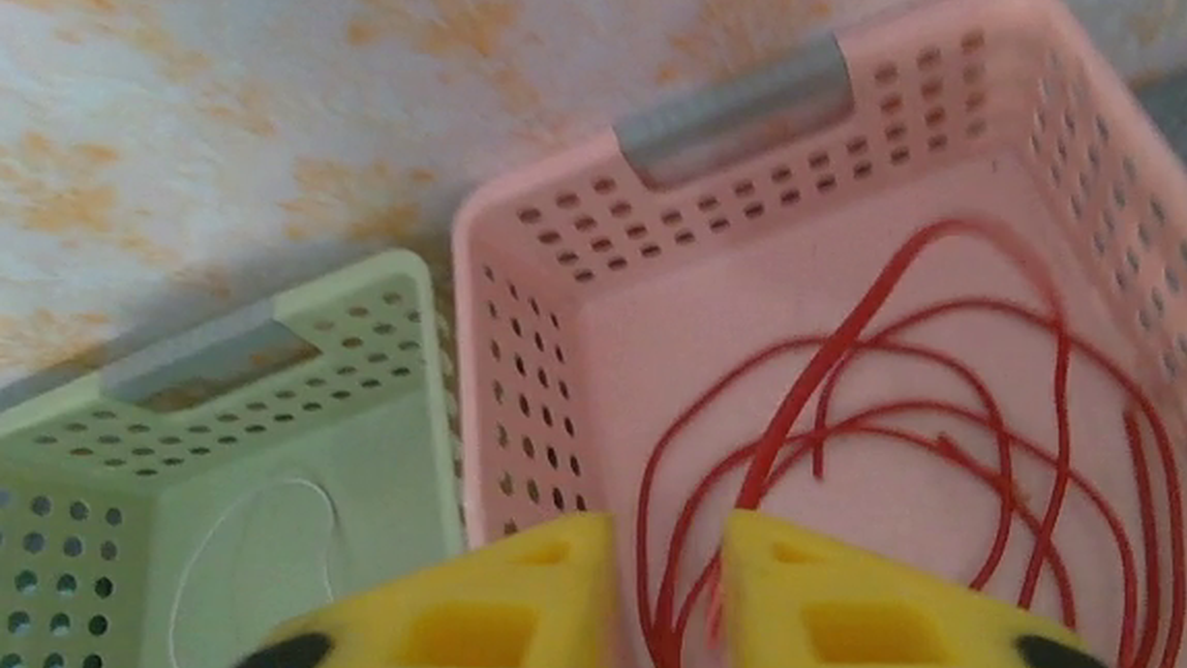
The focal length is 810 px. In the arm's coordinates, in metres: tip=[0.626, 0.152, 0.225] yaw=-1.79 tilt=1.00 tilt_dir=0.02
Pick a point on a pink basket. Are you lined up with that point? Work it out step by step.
Pink basket: pixel (735, 112)
Where the gripper would land if lowered straight down: (885, 640)
Gap right in the image ≈ -0.021 m
Gap up in the image ≈ 0.158 m
Image right, in the arm's axes = (cos(yaw), sin(yaw)) = (cos(-1.79), sin(-1.79)) = (-0.217, -0.976)
Image up, in the arm's axes = (-sin(yaw), cos(yaw)) = (0.976, -0.217)
Move = gap right × image right + gap up × image up = -0.021 × (-0.217, -0.976) + 0.158 × (0.976, -0.217) = (0.159, -0.014) m
New position = tip + move = (0.626, 0.152) + (0.159, -0.014) = (0.785, 0.138) m
Distance to move = √(0.159² + (-0.014)²) = 0.160 m
Lined up (within 0.02 m)? 0.160 ≥ 0.02, so no
